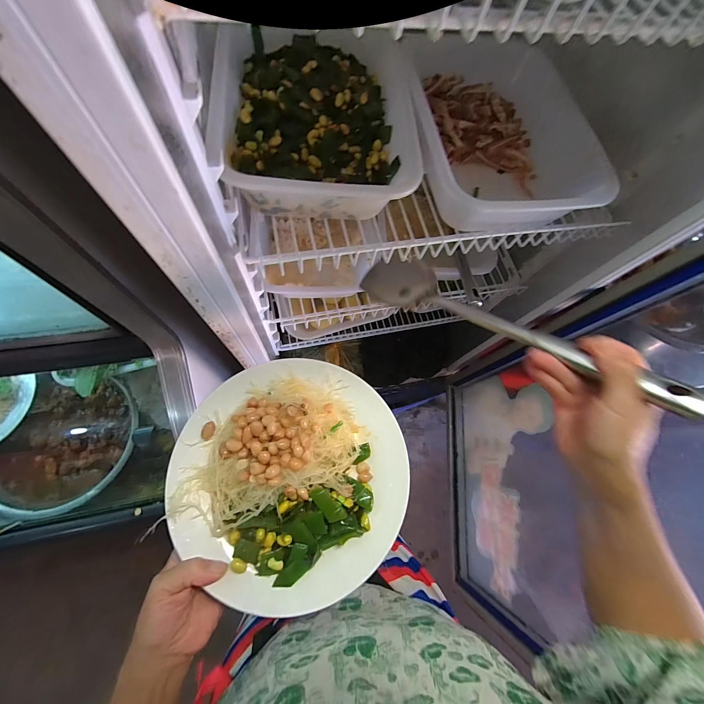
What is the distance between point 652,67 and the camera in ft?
1.19

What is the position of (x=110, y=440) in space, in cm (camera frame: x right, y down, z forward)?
(-58.6, 21.5, 72.9)

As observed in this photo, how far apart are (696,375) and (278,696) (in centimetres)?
78.5

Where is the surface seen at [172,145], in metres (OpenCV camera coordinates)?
(-0.129, -0.149, 0.216)

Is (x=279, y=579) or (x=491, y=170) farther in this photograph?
(x=491, y=170)

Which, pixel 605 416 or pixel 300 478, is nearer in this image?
pixel 605 416

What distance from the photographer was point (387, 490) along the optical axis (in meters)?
0.33

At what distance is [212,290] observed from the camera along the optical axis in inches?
10.59

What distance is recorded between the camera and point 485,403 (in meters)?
0.84

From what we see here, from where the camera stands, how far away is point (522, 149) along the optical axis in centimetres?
42.4

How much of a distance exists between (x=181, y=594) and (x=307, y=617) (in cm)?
14.0

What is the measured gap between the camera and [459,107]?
413 millimetres

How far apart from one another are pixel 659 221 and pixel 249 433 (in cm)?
56.0

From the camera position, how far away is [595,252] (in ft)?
1.52

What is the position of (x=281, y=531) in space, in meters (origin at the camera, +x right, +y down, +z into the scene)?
(-0.070, 0.177, 0.297)

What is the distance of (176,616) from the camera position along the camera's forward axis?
262 millimetres

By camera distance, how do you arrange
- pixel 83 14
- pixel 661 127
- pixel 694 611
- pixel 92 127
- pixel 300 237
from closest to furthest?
pixel 83 14
pixel 92 127
pixel 694 611
pixel 661 127
pixel 300 237

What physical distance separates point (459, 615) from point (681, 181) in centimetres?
106.1

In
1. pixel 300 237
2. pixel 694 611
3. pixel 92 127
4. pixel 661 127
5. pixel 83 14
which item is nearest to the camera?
pixel 83 14

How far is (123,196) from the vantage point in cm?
16.7

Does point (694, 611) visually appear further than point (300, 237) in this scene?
No

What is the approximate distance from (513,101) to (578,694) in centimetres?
68.8

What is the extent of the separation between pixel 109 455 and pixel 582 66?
1.18m
